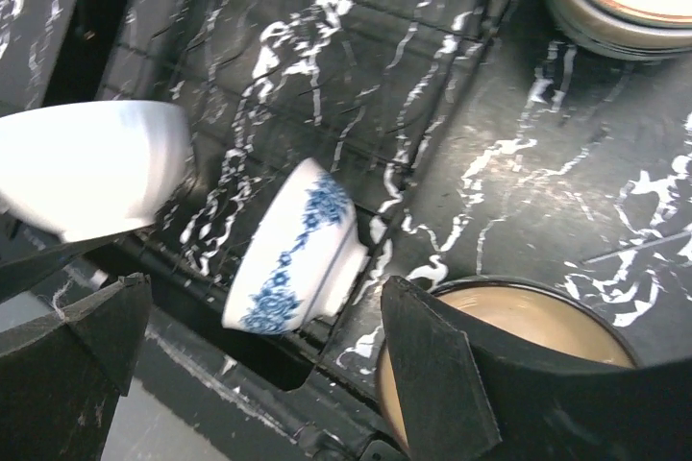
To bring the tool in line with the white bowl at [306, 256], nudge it right.
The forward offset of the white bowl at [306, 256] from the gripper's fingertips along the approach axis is 4.9 cm.
